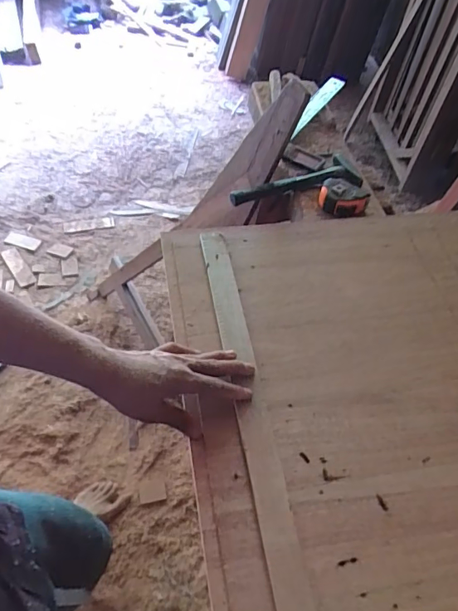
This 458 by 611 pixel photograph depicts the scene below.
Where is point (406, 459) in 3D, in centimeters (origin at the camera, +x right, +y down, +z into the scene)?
(19.8, 17.1, 52.3)

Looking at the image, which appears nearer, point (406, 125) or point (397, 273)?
point (397, 273)

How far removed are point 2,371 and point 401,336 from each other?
3.715 feet

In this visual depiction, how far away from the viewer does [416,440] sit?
53.7 centimetres

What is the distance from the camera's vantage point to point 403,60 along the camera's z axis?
4.848 feet

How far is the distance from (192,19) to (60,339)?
193.9 cm

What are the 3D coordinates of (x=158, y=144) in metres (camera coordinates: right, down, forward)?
(-0.281, -0.636, 1.861)

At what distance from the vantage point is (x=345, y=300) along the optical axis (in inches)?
25.82

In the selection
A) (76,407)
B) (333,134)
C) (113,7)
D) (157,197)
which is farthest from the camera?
(113,7)

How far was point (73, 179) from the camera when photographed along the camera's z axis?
1.78 meters

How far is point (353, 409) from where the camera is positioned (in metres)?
0.56

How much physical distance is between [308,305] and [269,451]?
0.21m

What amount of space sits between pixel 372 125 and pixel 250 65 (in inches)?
21.01

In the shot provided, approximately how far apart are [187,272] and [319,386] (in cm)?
24.2

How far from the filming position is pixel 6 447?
1.23 meters

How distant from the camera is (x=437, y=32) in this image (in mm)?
1414

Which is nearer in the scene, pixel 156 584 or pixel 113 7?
pixel 156 584

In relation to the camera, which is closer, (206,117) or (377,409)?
(377,409)

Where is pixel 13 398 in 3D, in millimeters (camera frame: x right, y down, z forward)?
(-595, 258, 1298)

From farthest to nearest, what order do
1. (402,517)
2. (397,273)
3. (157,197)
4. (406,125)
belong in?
(157,197)
(406,125)
(397,273)
(402,517)

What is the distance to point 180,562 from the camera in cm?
113.0

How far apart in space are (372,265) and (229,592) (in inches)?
18.26

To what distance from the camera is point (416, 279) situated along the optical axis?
0.68 meters
